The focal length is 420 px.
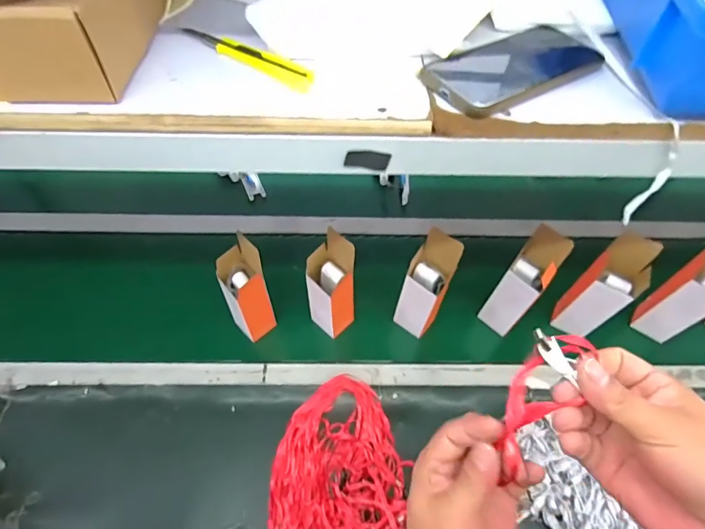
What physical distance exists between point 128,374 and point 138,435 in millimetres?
108

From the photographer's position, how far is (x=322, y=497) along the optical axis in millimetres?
648

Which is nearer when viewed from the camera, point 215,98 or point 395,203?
point 215,98

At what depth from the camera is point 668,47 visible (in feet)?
1.02

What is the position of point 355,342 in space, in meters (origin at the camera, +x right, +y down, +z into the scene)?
(0.006, 0.177, 0.963)

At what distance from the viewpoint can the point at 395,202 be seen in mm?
1023

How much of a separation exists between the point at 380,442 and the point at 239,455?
0.24 metres

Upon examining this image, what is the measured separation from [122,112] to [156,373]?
56.1 cm

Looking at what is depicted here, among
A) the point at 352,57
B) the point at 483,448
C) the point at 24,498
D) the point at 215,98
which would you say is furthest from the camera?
the point at 24,498

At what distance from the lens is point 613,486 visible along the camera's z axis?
0.917 feet

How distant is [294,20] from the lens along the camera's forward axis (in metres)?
0.37

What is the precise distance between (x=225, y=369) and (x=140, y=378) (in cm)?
14.8

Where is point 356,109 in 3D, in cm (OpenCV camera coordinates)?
(0.3, -12.4, 33.9)

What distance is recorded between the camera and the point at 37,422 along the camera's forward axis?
70.9cm

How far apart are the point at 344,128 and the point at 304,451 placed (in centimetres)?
55.3

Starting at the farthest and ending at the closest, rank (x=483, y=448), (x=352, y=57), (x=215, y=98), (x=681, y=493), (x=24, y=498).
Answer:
(x=24, y=498) > (x=352, y=57) > (x=215, y=98) > (x=483, y=448) > (x=681, y=493)

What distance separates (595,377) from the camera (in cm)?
27.2

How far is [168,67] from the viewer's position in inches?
14.23

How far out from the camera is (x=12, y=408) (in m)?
0.72

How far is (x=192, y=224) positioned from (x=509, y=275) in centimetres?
71.7

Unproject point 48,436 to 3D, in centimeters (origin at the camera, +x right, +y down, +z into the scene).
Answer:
(-50.4, 28.6, 70.0)

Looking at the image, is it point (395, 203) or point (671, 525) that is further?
point (395, 203)
